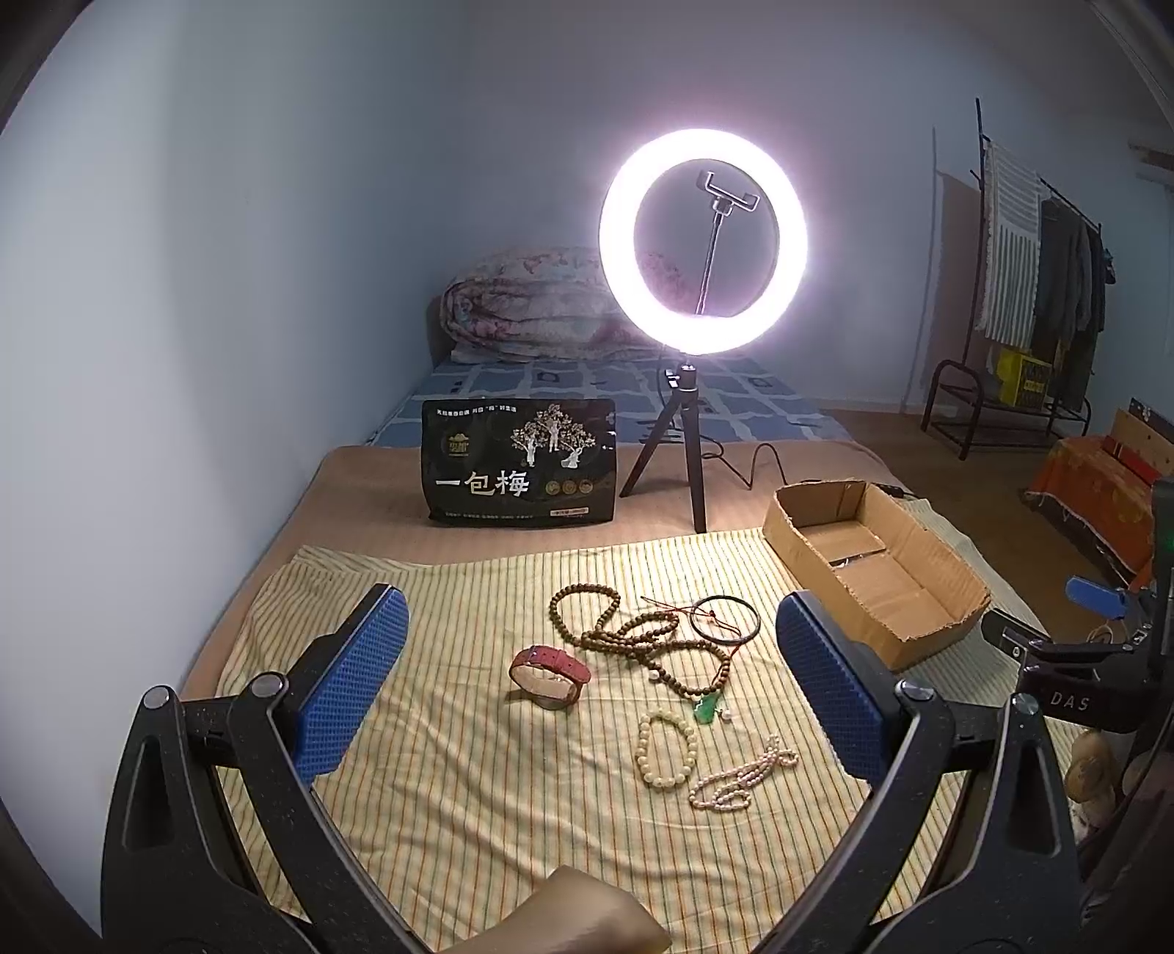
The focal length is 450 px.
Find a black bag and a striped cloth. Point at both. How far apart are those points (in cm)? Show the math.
Black bag: pixel (499, 461), depth ~ 52.1 cm
Striped cloth: pixel (462, 789), depth ~ 24.8 cm
Offset across the image ~ 23.1 cm
Depth offset = 52.1 - 24.8 = 27.3 cm
Straight-line distance = sqrt(offset across the image**2 + depth offset**2) = sqrt(23.1**2 + 27.3**2) = 35.8 cm
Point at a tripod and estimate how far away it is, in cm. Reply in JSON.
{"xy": [682, 382], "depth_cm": 51.6}
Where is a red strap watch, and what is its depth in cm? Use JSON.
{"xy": [544, 674], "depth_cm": 32.3}
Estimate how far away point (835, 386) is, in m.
1.88
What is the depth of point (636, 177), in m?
0.38
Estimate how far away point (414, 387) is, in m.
1.09
